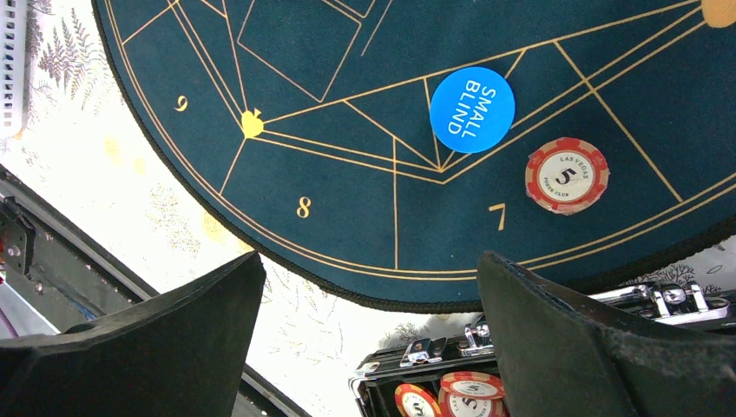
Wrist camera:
**Question:** what depth is the red chip located at x=567, y=175 at
**Answer:** 19.9cm.

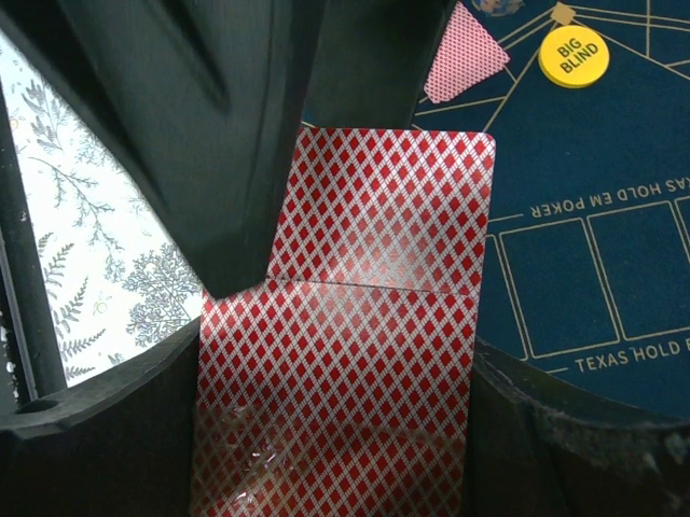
**Question:** what depth is the spot at pixel x=127, y=489 at
**Answer:** 7.3cm.

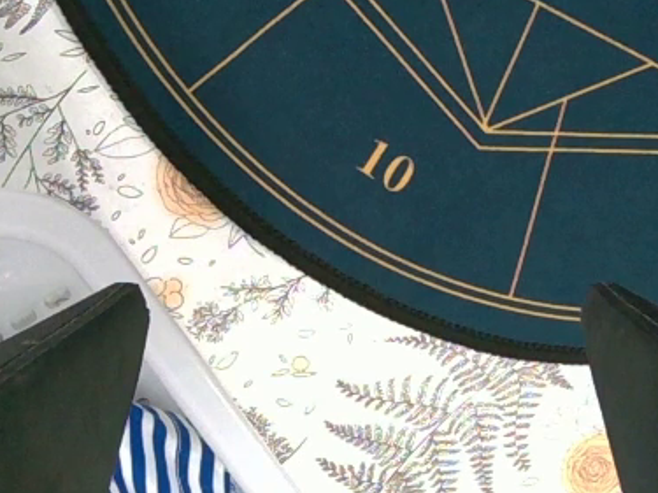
**Question:** what depth is the spot at pixel x=585, y=441 at
**Answer:** 36.9cm.

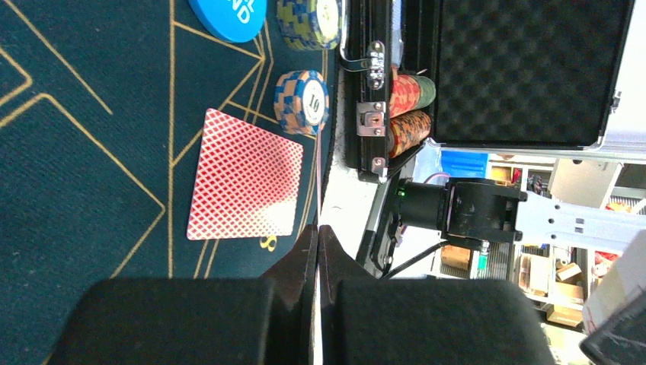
**Question:** what depth is the dark blue gold-lined mat located at x=77, y=160 at
**Answer:** 10.7cm.

